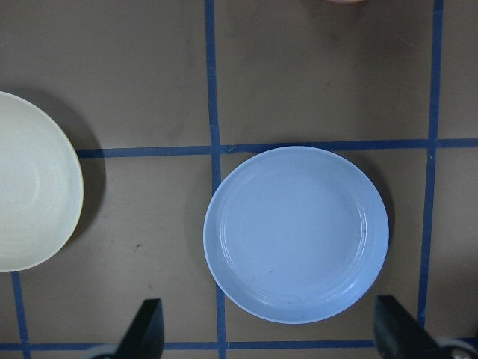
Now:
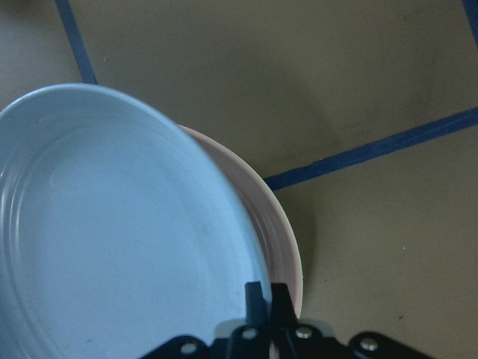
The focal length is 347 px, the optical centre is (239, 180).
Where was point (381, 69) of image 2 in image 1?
[160, 110]
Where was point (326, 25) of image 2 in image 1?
[138, 76]
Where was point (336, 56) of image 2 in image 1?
[139, 95]
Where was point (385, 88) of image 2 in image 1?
[160, 121]
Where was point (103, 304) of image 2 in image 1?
out of view
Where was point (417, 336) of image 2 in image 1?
[146, 257]
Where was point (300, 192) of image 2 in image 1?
[102, 163]
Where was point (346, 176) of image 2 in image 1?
[129, 162]
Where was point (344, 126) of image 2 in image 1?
[134, 134]
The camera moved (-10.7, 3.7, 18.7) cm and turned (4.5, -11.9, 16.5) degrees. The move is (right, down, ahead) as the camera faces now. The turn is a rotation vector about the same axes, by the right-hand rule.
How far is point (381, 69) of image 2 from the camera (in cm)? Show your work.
Same point in image 1: (160, 110)
Lens distortion: small
Corrected for the turn = (160, 110) rotated by (-4.5, 11.9, -16.5) degrees = (221, 153)
Parallax in x = 221 - 381 = -160 px
Pixels from centre = 221 - 239 = -18 px
Depth = (focal length · move right - pixels from centre · move ahead) / parallax = (347 · (-10.7) - (-18) · 18.7) / (-160) = (-3712.9 - (-336.6)) / (-160) = -3376.3 / (-160) = 21.1 cm
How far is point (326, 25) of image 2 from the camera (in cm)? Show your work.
Same point in image 1: (138, 76)
Lens distortion: small
Corrected for the turn = (138, 76) rotated by (-4.5, 11.9, -16.5) degrees = (193, 129)
Parallax in x = 193 - 326 = -133 px
Pixels from centre = 193 - 239 = -46 px
Depth = (focal length · move right - pixels from centre · move ahead) / parallax = (347 · (-10.7) - (-46) · 18.7) / (-133) = (-3712.9 - (-860.2)) / (-133) = -2852.7 / (-133) = 21.4 cm
